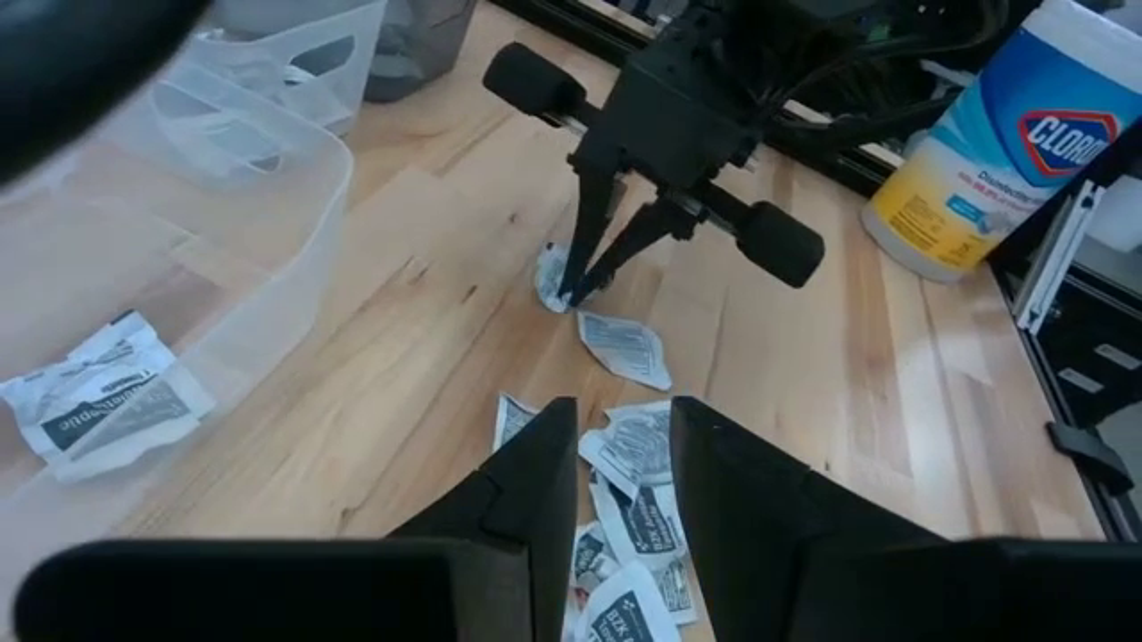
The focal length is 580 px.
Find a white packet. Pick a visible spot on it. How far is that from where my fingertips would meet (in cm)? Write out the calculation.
Where the fingertips would meet: at (628, 427), depth: about 11.0 cm
White packet: at (625, 345), depth: about 31.3 cm
Ahead = object depth - fingertip depth = 31.3 - 11.0 = 20.3 cm
Right of the fingertips: about 1.7 cm
Down from the fingertips: about -0.9 cm
Total distance = sqrt(ahead^2 + right^2 + down^2) = sqrt(20.3^2 + 1.7^2 + (-0.9)^2) = 20.4 cm
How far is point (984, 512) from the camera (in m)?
0.326
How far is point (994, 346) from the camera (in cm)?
47.1
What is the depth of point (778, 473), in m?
0.074
